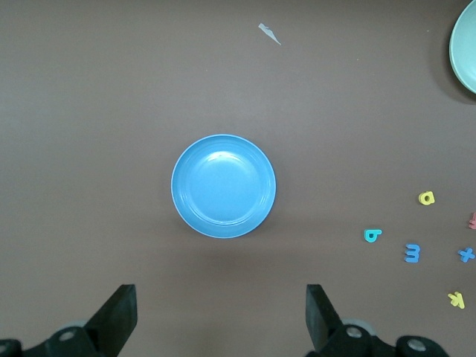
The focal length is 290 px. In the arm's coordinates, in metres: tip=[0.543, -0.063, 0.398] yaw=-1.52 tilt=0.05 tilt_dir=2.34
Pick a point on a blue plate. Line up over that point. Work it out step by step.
Blue plate: pixel (223, 186)
Going straight down, the gripper lands at: (242, 189)
Gap right in the picture ≈ -0.038 m
Gap up in the picture ≈ 0.007 m
Picture right, in the arm's axes = (cos(yaw), sin(yaw)) = (cos(-1.52), sin(-1.52)) = (0.051, -0.999)
Picture up, in the arm's axes = (-sin(yaw), cos(yaw)) = (0.999, 0.051)
Move = gap right × picture right + gap up × picture up = -0.038 × (0.051, -0.999) + 0.007 × (0.999, 0.051) = (0.005, 0.038) m
New position = tip + move = (0.543, -0.063) + (0.005, 0.038) = (0.548, -0.025) m
Length of the move = √(0.005² + 0.038²) = 0.038 m
Lined up to begin with (within 0.02 m)? 0.038 ≥ 0.02, so no
